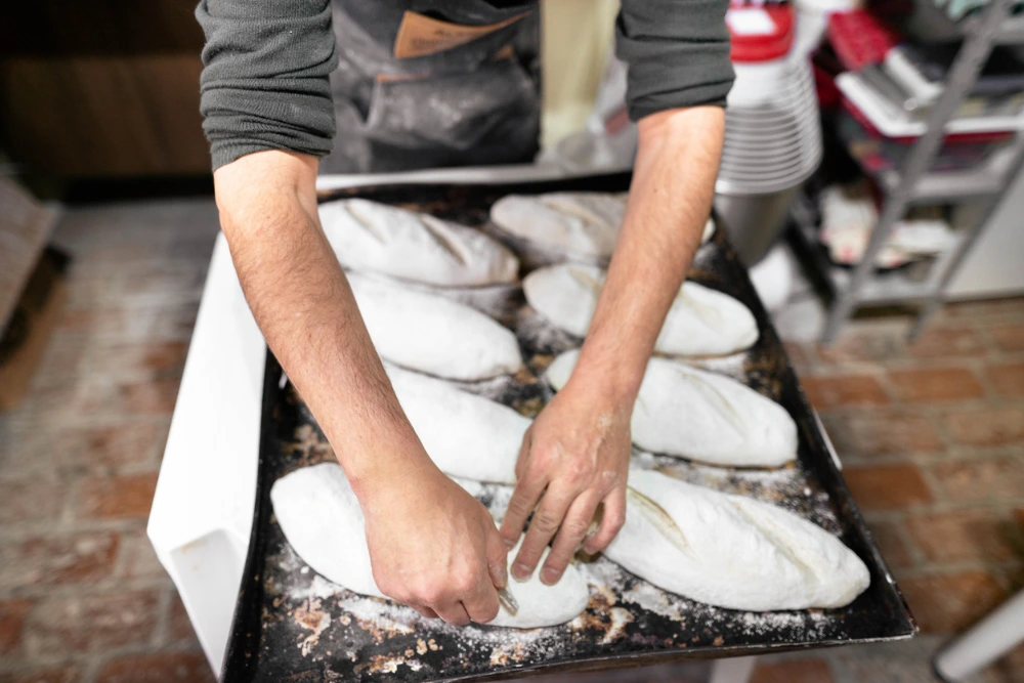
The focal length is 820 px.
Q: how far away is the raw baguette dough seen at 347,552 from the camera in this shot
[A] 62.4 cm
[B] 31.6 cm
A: [A] 62.4 cm
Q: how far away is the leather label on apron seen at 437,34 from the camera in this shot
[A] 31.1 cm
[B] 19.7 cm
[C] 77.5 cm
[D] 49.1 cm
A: [C] 77.5 cm
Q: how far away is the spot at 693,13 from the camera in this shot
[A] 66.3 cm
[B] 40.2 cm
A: [A] 66.3 cm
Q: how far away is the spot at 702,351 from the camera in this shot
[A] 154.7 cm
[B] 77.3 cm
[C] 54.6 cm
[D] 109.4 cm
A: [B] 77.3 cm
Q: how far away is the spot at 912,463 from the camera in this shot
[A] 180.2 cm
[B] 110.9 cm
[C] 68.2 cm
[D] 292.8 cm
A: [B] 110.9 cm
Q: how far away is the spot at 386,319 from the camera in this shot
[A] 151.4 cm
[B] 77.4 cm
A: [B] 77.4 cm
